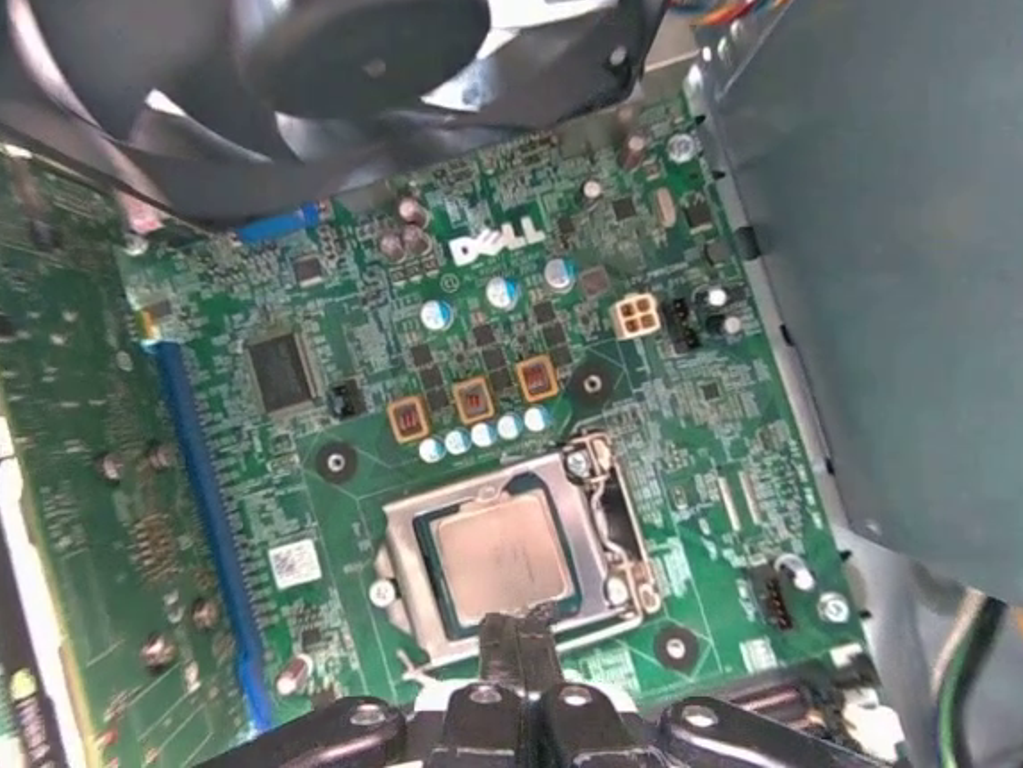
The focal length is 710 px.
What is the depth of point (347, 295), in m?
0.202
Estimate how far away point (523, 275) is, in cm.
20.0
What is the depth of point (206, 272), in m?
0.205
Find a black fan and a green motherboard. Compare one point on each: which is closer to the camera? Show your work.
Black fan: pixel (243, 63), depth ≈ 9.7 cm
Green motherboard: pixel (302, 433), depth ≈ 20.2 cm
Depths: 9.7 < 20.2
Answer: black fan
